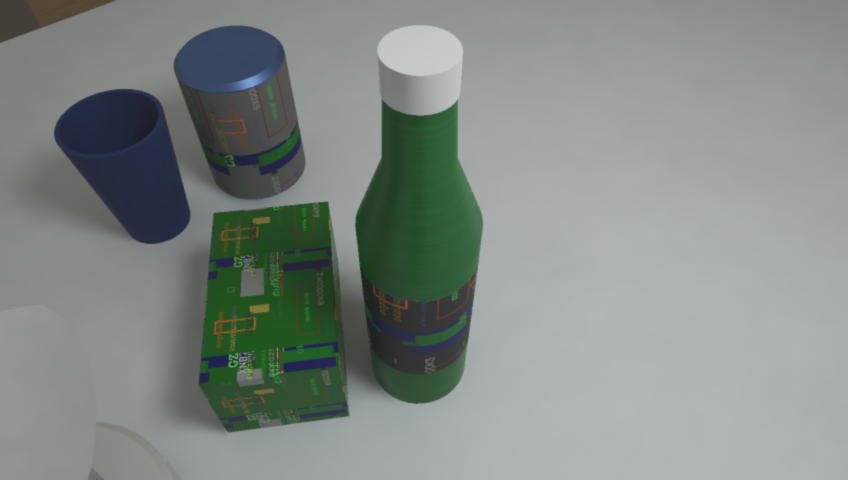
What's the biggest dimension of the can? Measure in mm. Format: JSON
=> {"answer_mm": 125}
What's the biggest dimension of the box? Measure in mm. Format: JSON
=> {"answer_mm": 132}
What's the biggest dimension of the cup? Measure in mm. Format: JSON
=> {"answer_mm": 108}
Guess how far the can is from the lens. Measure in mm. Format: JSON
=> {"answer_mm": 410}
How broad is the cup? Measure in mm. Format: JSON
=> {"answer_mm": 61}
Hey, how wide's the can? Measure in mm. Format: JSON
=> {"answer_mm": 71}
Is the cup or is the bottle the farther one from the camera? Format: JSON
=> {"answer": "cup"}
